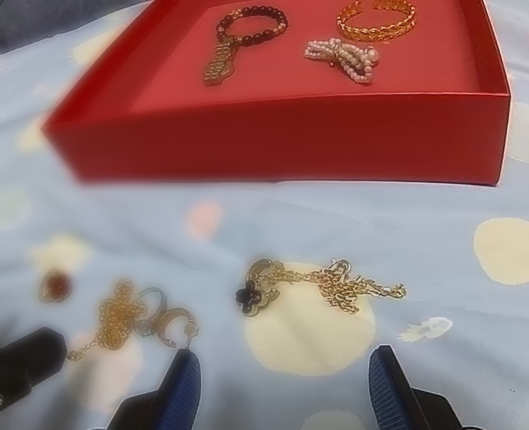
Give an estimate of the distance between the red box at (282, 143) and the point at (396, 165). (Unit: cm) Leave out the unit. 5.1
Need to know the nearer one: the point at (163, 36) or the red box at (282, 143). red box at (282, 143)
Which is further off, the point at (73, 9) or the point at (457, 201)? point at (73, 9)
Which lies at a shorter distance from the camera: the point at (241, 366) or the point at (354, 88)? point at (241, 366)
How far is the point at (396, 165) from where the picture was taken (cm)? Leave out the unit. 18.7
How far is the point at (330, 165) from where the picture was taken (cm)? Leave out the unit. 19.8
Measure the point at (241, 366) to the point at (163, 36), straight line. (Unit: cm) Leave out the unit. 27.9
